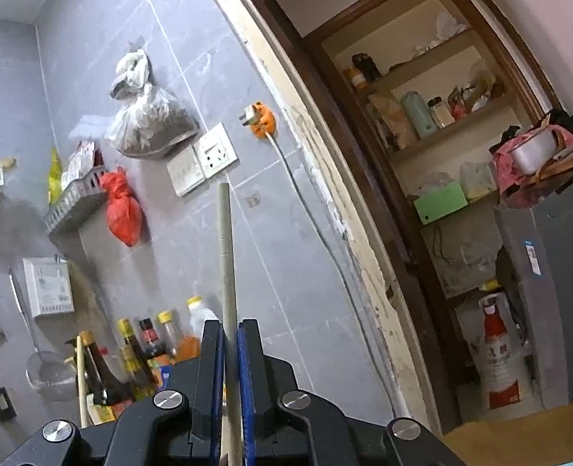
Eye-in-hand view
Estimate the camera's range to point 482,272. Roughly is fine. Spell it out. -> one hundred fifty-six centimetres
Check if point 369,116 is closer to camera than point 139,174. (Y/N) -> N
need distance point 199,256 to point 266,267
Roughly is fine. Spell it out. -> sixteen centimetres
Is distance camera to point 266,267 smaller than 100 centimetres? (Y/N) -> Y
Work out how far point 207,166 is from the camera's viewpoint. Roughly is fine. Spell it out. -> seventy centimetres
How long would a straight line from point 482,272 to point 139,174 be? Roughly is fine. Spell it out. -> one hundred fifty-seven centimetres
how far away is point 199,256 from the camera in this shot
Roughly is fine. Spell it out. -> seventy-four centimetres
How far from the camera would you say point 210,350 is? Roughly is fine. Spell it out. -> ten centimetres
